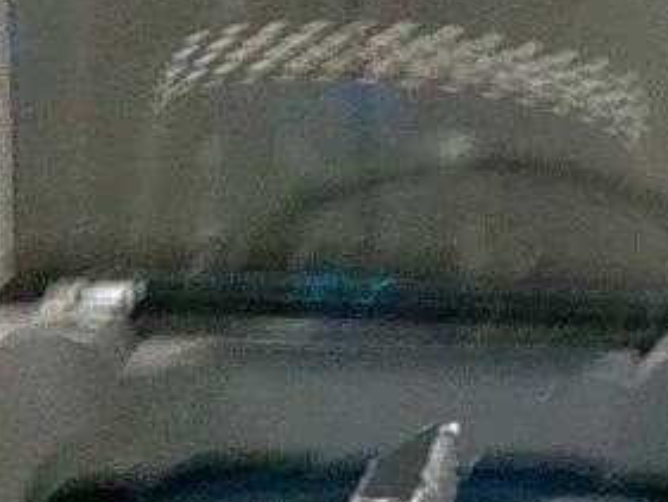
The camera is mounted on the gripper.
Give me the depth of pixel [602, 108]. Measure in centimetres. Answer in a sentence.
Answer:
Relative to the camera, pixel [602, 108] sits at a depth of 56.7 cm.
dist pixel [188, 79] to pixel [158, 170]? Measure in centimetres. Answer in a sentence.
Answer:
As the crow flies, pixel [188, 79] to pixel [158, 170] is 5.1 cm.
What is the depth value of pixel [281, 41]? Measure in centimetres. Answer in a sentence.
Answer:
Pixel [281, 41] lies at roughly 53.6 cm from the camera.
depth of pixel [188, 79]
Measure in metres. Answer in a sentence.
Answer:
From where the picture was taken, pixel [188, 79] is about 0.536 m away.
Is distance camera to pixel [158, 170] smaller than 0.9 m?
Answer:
Yes.
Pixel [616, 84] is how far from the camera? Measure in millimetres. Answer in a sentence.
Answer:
Relative to the camera, pixel [616, 84] sits at a depth of 564 mm.
